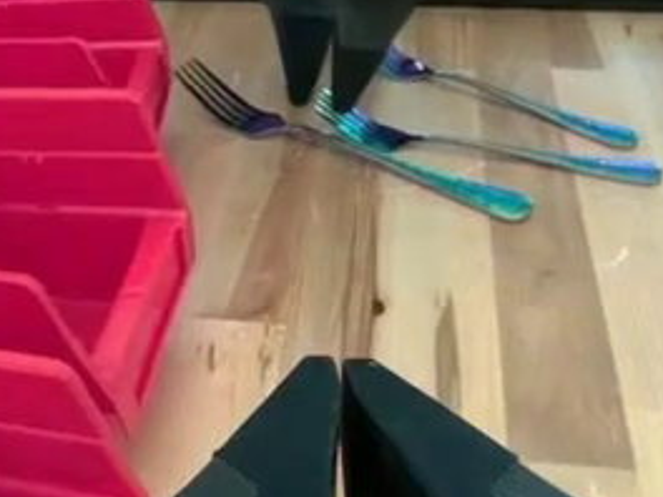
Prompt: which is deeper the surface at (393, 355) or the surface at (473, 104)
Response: surface at (473, 104)

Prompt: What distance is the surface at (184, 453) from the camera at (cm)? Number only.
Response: 30.0

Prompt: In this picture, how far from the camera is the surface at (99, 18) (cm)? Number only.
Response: 41.4

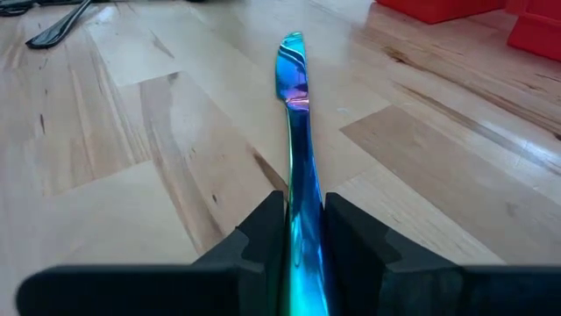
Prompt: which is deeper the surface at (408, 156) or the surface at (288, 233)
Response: surface at (408, 156)

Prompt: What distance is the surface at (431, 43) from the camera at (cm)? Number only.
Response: 22.8

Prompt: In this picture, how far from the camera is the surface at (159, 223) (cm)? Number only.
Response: 10.7

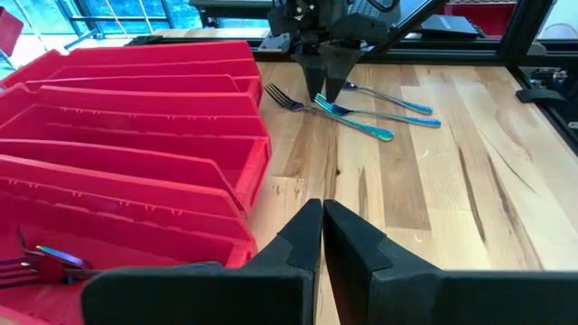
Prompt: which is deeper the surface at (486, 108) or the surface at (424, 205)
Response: surface at (486, 108)

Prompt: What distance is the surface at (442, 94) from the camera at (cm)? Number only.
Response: 46.0

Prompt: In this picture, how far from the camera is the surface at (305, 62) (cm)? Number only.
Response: 44.7

